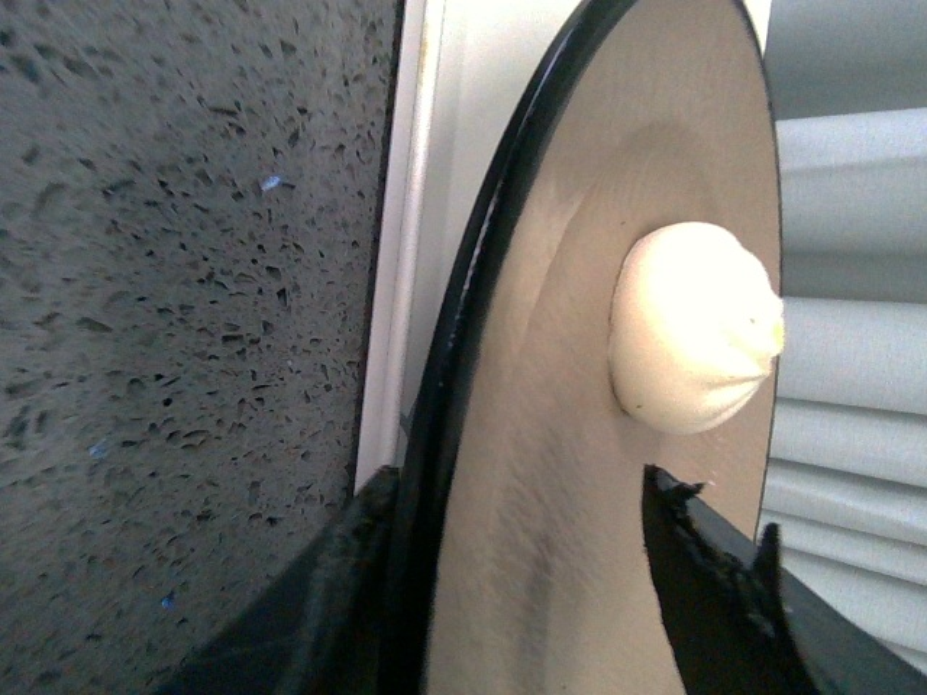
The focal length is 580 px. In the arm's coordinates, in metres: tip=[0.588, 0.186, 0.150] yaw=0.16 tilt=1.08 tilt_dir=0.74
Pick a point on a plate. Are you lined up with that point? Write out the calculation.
Plate: at (580, 364)
Spot straight below the gripper: (373, 460)
Gap right in the image ~ 0.043 m
Gap up in the image ~ 0.019 m
Image right, in the arm's axes = (cos(yaw), sin(yaw)) = (cos(0.16), sin(0.16)) = (0.987, 0.159)
Image up, in the arm's axes = (-sin(yaw), cos(yaw)) = (-0.159, 0.987)
Move = gap right * image right + gap up * image up = 0.043 * (0.987, 0.159) + 0.019 * (-0.159, 0.987) = (0.039, 0.026) m
New position = tip + move = (0.588, 0.186) + (0.039, 0.026) = (0.627, 0.212) m
Distance to move = sqrt(0.039**2 + 0.026**2) = 0.047 m
Lined up (within 0.02 m)? 0.047 >= 0.02, so no
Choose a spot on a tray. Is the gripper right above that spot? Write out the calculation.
Tray: at (436, 217)
Spot straight below the gripper: (373, 460)
Gap right in the image ~ 0.011 m
Gap up in the image ~ 0.050 m
Image right, in the arm's axes = (cos(yaw), sin(yaw)) = (cos(0.16), sin(0.16)) = (0.987, 0.159)
Image up, in the arm's axes = (-sin(yaw), cos(yaw)) = (-0.159, 0.987)
Move = gap right * image right + gap up * image up = 0.011 * (0.987, 0.159) + 0.050 * (-0.159, 0.987) = (0.003, 0.051) m
New position = tip + move = (0.588, 0.186) + (0.003, 0.051) = (0.591, 0.237) m
Distance to move = sqrt(0.003**2 + 0.051**2) = 0.051 m
Lined up (within 0.02 m)? 0.051 >= 0.02, so no
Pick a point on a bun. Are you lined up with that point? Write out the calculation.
Bun: at (695, 326)
Spot straight below the gripper: (373, 460)
Gap right in the image ~ 0.056 m
Gap up in the image ~ 0.028 m
Image right, in the arm's axes = (cos(yaw), sin(yaw)) = (cos(0.16), sin(0.16)) = (0.987, 0.159)
Image up, in the arm's axes = (-sin(yaw), cos(yaw)) = (-0.159, 0.987)
Move = gap right * image right + gap up * image up = 0.056 * (0.987, 0.159) + 0.028 * (-0.159, 0.987) = (0.051, 0.037) m
New position = tip + move = (0.588, 0.186) + (0.051, 0.037) = (0.639, 0.223) m
Distance to move = sqrt(0.051**2 + 0.037**2) = 0.063 m
Lined up (within 0.02 m)? 0.063 >= 0.02, so no
